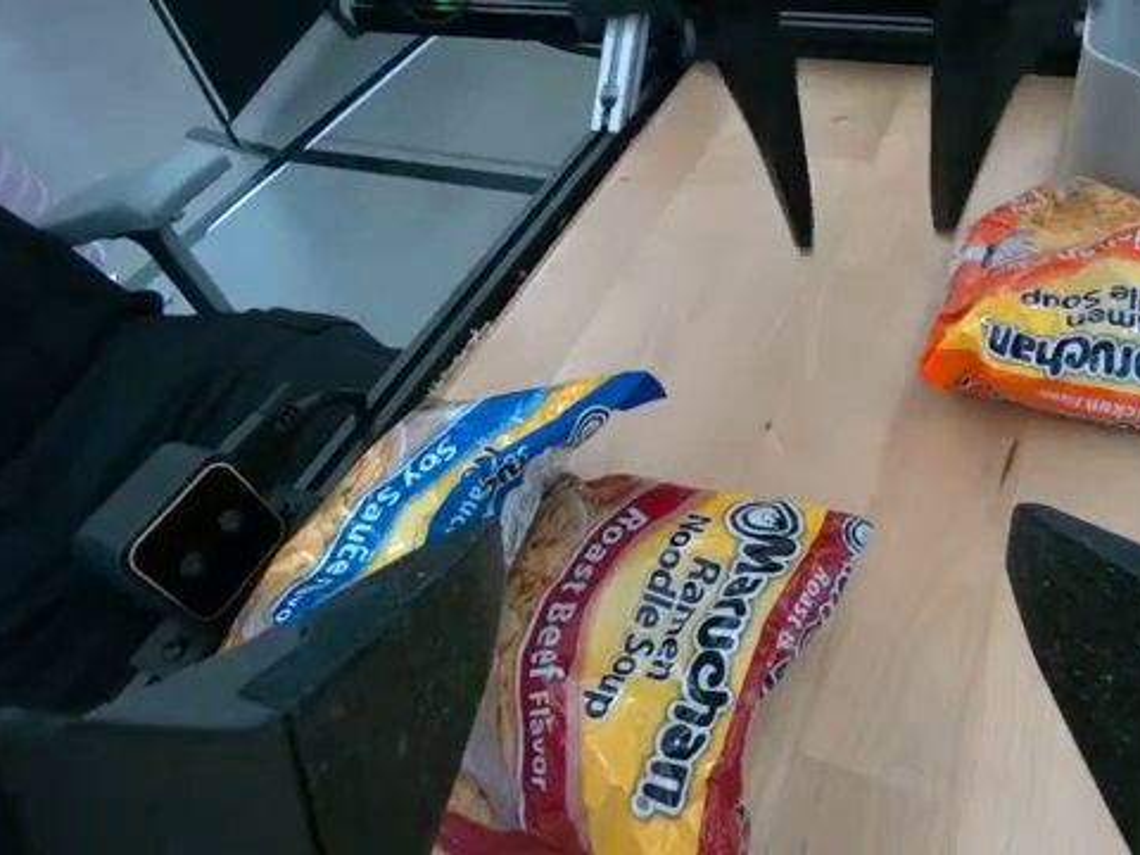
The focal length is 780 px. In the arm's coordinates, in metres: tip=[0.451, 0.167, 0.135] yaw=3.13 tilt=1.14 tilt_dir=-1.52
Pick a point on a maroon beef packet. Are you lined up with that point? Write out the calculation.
Maroon beef packet: pixel (678, 642)
Where the gripper would land, going straight down: (780, 851)
Offset right in the image ≈ -0.022 m
Offset up in the image ≈ 0.038 m
Image right, in the arm's axes = (cos(yaw), sin(yaw)) = (cos(3.13), sin(3.13)) = (-1.000, 0.012)
Image up, in the arm's axes = (-sin(yaw), cos(yaw)) = (-0.012, -1.000)
Move = offset right · image right + offset up · image up = -0.022 · (-1.000, 0.012) + 0.038 · (-0.012, -1.000) = (0.022, -0.038) m
Goal = tip + move = (0.451, 0.167) + (0.022, -0.038) = (0.473, 0.129) m
Distance to move = √(0.022² + (-0.038)²) = 0.044 m
Lined up (within 0.02 m)? 0.044 ≥ 0.02, so no
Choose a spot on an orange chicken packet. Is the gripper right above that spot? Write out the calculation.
Orange chicken packet: pixel (1117, 321)
Where the gripper would land, going straight down: (780, 851)
Offset right in the image ≈ 0.131 m
Offset up in the image ≈ 0.151 m
Image right, in the arm's axes = (cos(yaw), sin(yaw)) = (cos(3.13), sin(3.13)) = (-1.000, 0.012)
Image up, in the arm's axes = (-sin(yaw), cos(yaw)) = (-0.012, -1.000)
Move = offset right · image right + offset up · image up = 0.131 · (-1.000, 0.012) + 0.151 · (-0.012, -1.000) = (-0.133, -0.149) m
Goal = tip + move = (0.451, 0.167) + (-0.133, -0.149) = (0.318, 0.018) m
Distance to move = √((-0.133)² + (-0.149)²) = 0.200 m
Lined up (within 0.02 m)? 0.200 ≥ 0.02, so no
